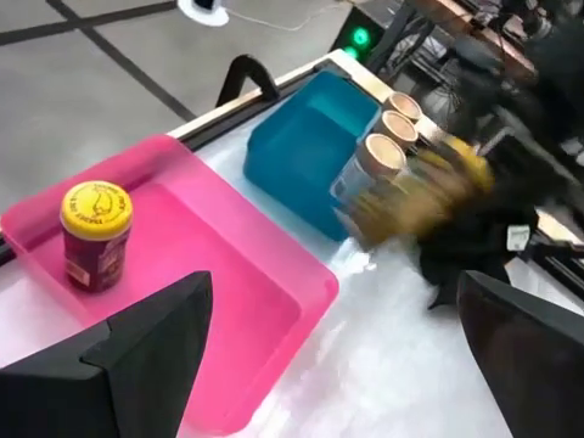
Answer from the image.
How far do the arm's fingertips sit from the yellow-lidded spice jar located at (x=96, y=212)? Measure in cm. Leave out the unit.
=> 24.6
